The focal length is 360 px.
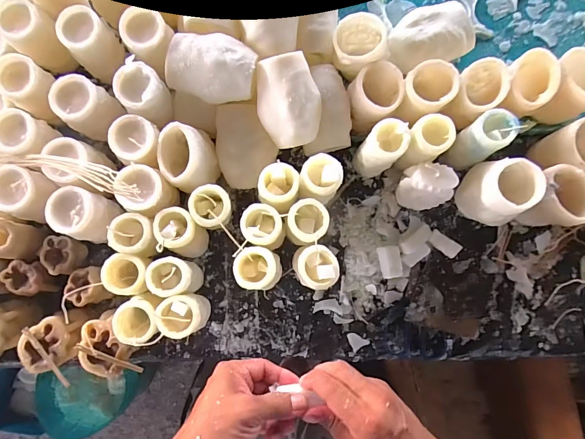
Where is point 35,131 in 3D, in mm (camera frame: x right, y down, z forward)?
(-331, -113, 436)

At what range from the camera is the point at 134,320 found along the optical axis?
45.4 centimetres

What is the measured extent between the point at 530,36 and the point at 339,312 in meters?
0.512

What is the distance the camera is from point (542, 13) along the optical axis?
1.905 feet

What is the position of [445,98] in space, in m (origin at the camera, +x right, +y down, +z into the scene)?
(0.200, -0.160, 0.488)

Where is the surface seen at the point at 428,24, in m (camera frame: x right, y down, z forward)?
(0.191, -0.275, 0.523)

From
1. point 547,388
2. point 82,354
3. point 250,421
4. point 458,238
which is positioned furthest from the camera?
point 547,388

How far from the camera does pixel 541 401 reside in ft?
2.028

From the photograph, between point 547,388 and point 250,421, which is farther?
point 547,388

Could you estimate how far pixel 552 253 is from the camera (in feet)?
1.793

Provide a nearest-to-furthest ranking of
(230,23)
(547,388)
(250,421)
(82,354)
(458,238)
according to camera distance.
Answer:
(250,421) < (82,354) < (230,23) < (458,238) < (547,388)

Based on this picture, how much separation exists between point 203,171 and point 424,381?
2.212 ft

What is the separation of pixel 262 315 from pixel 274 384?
152 millimetres

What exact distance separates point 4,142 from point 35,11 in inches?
7.09

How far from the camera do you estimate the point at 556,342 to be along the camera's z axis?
53.7 centimetres

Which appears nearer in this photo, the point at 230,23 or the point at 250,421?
the point at 250,421

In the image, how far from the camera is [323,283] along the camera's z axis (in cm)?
43.4

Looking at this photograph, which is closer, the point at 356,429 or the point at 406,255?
the point at 356,429

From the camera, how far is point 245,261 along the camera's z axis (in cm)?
44.7

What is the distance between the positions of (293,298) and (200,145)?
0.255 metres

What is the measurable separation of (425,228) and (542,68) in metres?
0.253

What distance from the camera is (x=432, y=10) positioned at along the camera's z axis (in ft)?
1.752

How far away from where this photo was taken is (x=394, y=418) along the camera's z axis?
0.326 meters
